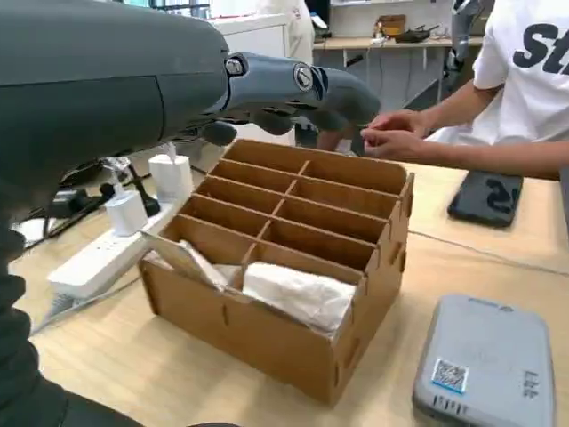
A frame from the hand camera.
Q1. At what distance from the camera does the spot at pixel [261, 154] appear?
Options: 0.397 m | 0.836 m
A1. 0.397 m

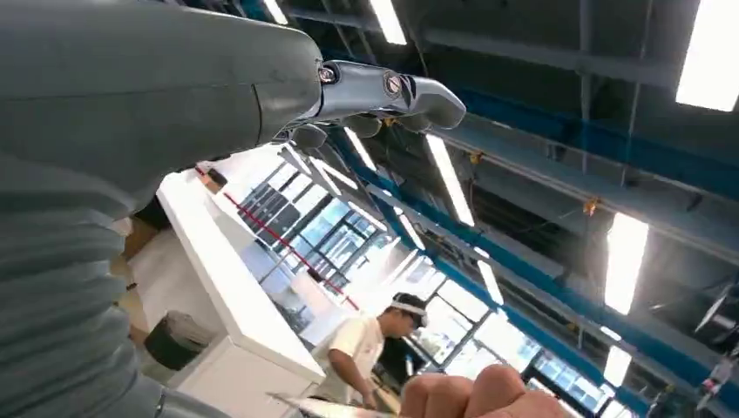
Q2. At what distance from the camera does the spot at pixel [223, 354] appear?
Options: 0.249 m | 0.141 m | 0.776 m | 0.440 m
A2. 0.440 m

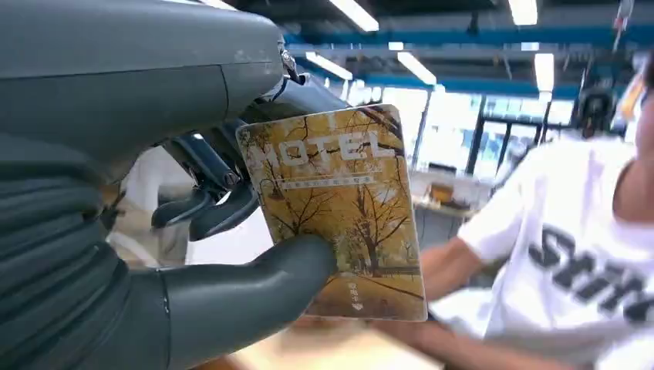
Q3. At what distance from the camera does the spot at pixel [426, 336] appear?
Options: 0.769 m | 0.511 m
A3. 0.511 m

